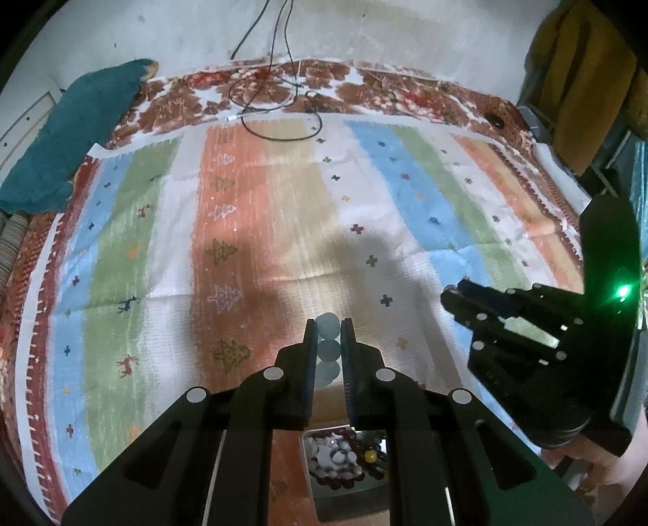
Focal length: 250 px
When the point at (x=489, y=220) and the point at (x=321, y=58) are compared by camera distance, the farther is the point at (x=321, y=58).
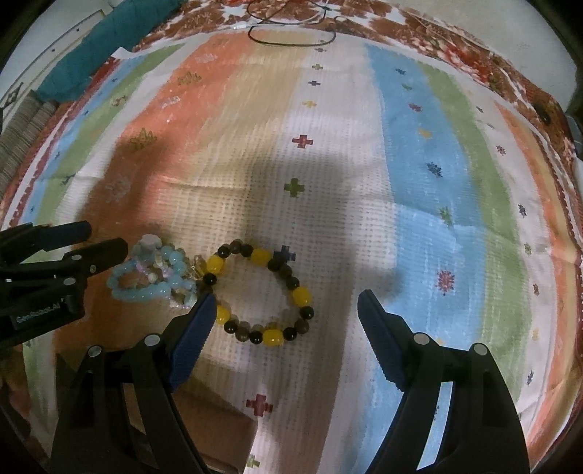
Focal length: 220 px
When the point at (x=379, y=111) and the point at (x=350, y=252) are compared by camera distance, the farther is the point at (x=379, y=111).
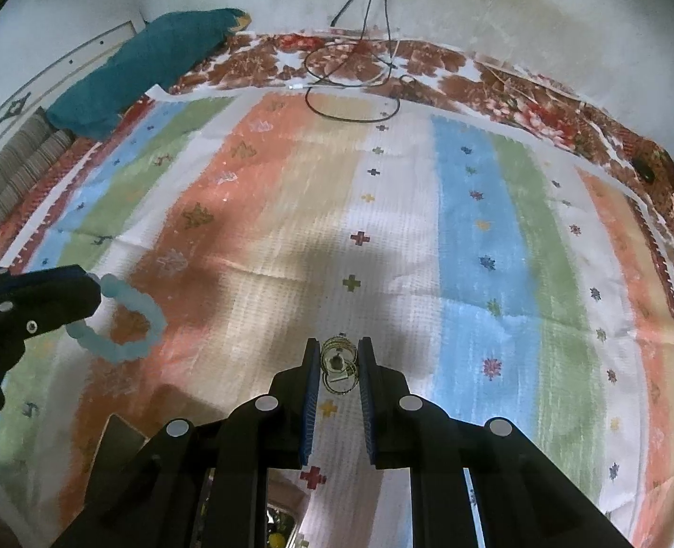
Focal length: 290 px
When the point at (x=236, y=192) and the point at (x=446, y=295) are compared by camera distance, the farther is the point at (x=236, y=192).
